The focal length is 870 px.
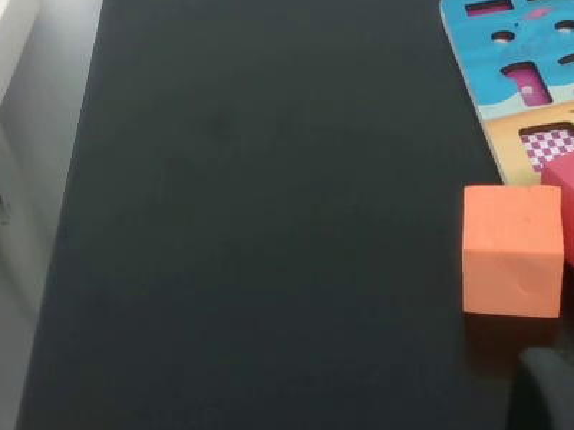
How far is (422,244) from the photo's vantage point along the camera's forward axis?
0.359 m

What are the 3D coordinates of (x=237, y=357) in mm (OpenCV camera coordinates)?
(-19, 53, 328)

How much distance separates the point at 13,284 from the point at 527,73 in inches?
19.00

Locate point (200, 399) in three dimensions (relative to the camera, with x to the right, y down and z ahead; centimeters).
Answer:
(-3.1, 6.6, 31.6)

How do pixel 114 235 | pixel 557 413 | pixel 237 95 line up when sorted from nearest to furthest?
pixel 557 413, pixel 114 235, pixel 237 95

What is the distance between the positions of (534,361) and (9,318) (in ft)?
2.375

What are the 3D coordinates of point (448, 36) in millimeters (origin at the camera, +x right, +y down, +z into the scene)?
(86, -96, 471)

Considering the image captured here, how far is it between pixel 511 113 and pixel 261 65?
0.139m

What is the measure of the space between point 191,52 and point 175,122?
0.069 meters

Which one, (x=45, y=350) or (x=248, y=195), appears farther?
(x=248, y=195)

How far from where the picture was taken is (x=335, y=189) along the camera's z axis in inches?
15.40

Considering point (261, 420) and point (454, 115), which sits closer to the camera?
point (261, 420)

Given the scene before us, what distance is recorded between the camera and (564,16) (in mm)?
467

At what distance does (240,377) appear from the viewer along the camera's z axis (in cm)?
32.1

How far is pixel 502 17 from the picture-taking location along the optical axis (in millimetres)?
474

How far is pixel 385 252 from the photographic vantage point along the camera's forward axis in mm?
358

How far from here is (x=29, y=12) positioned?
0.599 metres

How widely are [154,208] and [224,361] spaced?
0.099 metres

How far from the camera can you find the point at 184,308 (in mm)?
349

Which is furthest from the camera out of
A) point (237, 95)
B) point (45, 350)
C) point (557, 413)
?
point (237, 95)

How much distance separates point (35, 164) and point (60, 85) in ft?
0.266

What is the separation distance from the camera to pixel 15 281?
0.713m
